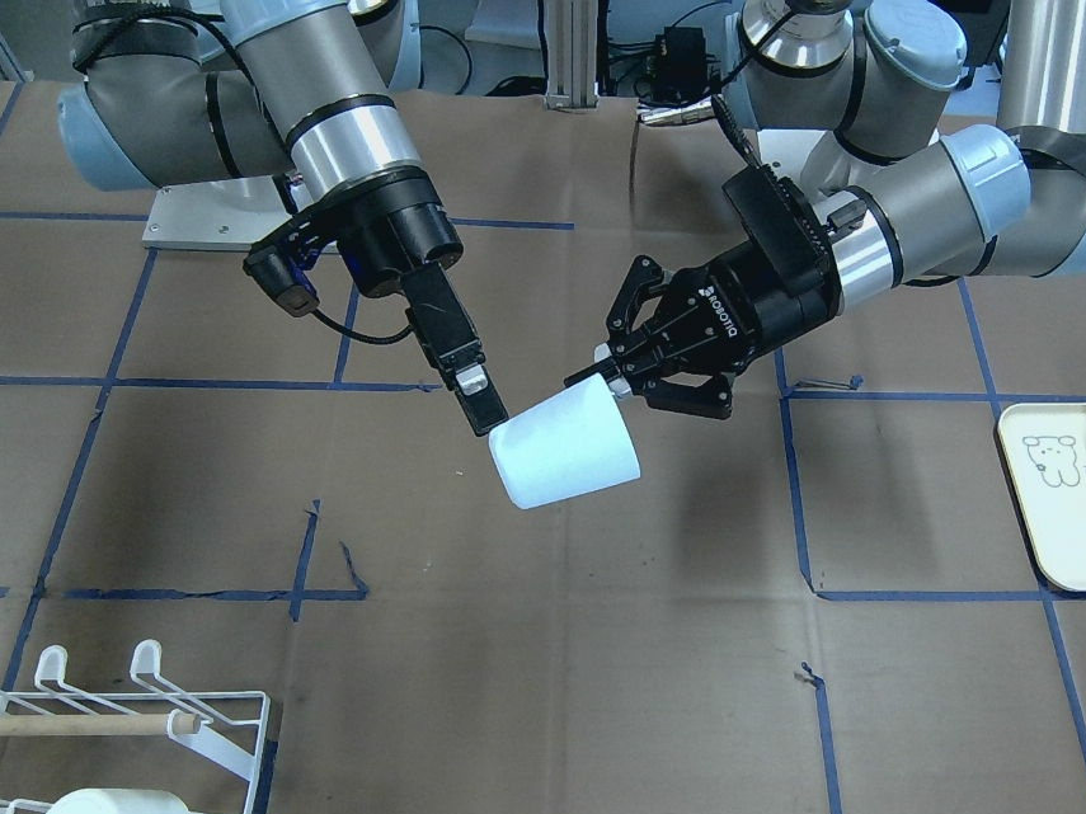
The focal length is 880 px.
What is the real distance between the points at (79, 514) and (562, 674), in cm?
50.3
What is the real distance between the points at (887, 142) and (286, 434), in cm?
73.7
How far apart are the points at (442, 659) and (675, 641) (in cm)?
21.7
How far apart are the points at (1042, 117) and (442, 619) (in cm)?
65.7
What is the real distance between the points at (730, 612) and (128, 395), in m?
0.67
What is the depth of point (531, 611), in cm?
83.9
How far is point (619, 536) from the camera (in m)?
0.88
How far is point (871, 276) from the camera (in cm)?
58.3
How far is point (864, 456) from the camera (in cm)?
94.9
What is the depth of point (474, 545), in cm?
87.1
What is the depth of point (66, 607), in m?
0.83
